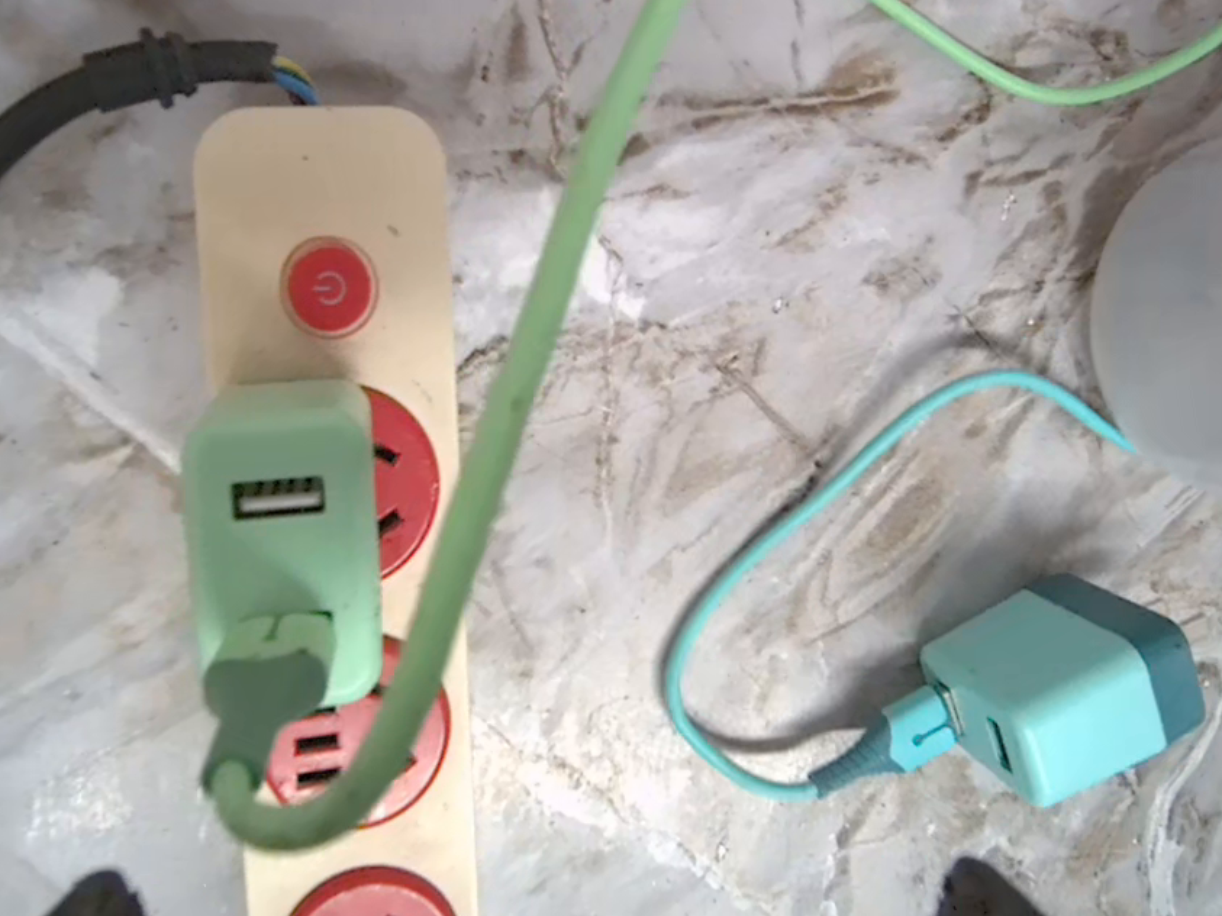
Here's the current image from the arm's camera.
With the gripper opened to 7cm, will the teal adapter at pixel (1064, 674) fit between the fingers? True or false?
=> true
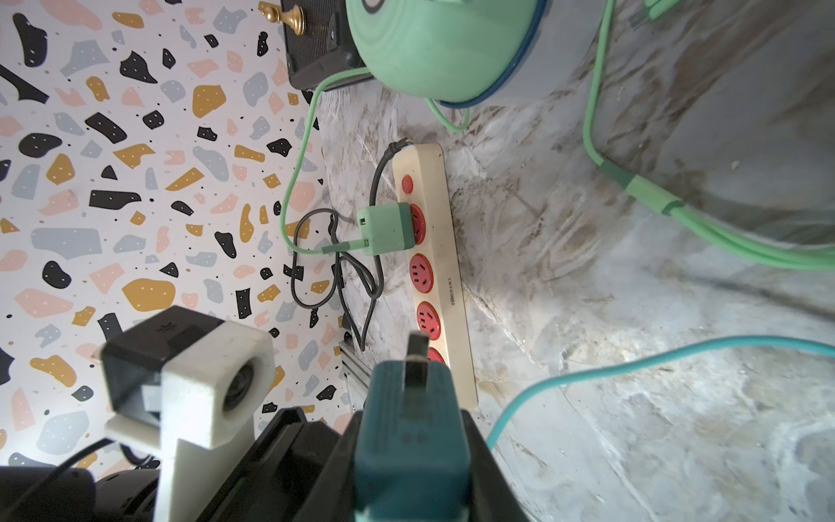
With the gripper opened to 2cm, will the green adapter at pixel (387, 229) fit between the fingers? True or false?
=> false
